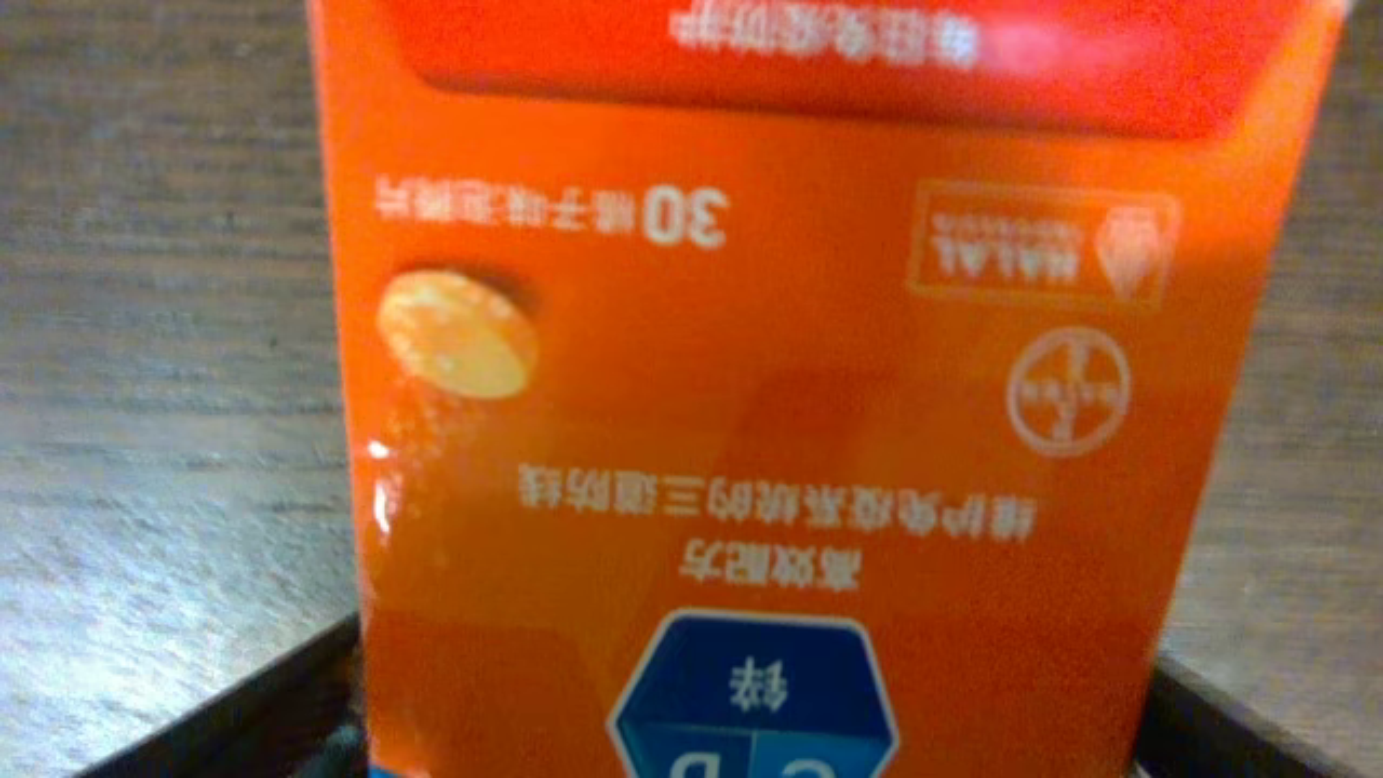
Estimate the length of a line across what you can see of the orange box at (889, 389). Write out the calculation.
Real size ~ 6.5 cm
Edges: (346, 389), (1230, 389)
Size in pixels = 1230 - 346 = 884 px
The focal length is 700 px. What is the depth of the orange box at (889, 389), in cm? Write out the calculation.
Depth = focal length * real size / size in pixels = 700 * 6.5 / 884 = 5.1 cm
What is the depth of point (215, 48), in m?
0.09
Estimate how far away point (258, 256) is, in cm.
9.3
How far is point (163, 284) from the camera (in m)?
0.09
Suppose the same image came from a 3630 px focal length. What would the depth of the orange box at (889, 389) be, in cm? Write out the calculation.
Depth = focal length * real size / size in pixels = 3630 * 6.5 / 884 = 26.7 cm
